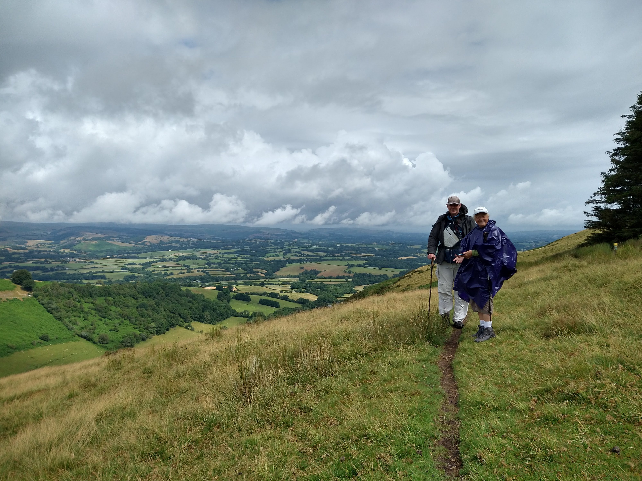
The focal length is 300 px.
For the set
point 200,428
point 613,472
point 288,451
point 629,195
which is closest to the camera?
point 613,472

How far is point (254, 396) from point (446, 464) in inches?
121

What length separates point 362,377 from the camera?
493 centimetres

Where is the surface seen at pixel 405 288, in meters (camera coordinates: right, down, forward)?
(7.15, 4.02, 25.42)

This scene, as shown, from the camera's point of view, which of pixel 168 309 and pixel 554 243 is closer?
pixel 554 243

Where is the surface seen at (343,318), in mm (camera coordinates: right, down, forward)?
(716, 2493, 9625)

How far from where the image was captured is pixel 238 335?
9430 mm

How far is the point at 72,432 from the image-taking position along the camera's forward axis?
4.84 metres

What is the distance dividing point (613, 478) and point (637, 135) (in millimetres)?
19548

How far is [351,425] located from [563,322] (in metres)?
4.19

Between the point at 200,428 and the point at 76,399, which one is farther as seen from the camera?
the point at 76,399

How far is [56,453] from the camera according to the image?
4273mm

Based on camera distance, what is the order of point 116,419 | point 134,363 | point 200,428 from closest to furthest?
point 200,428
point 116,419
point 134,363

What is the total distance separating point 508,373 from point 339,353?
2.86 meters

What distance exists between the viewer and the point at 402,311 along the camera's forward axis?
8625mm

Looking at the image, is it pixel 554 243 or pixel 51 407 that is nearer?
pixel 51 407

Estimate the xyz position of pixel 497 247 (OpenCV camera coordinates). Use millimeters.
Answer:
(3388, 131, 5777)

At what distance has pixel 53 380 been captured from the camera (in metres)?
10.0

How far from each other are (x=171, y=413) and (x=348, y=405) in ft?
9.76

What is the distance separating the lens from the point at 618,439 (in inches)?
101

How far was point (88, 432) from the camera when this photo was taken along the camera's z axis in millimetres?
4844

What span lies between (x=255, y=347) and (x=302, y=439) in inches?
168

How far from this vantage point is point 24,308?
6669 cm
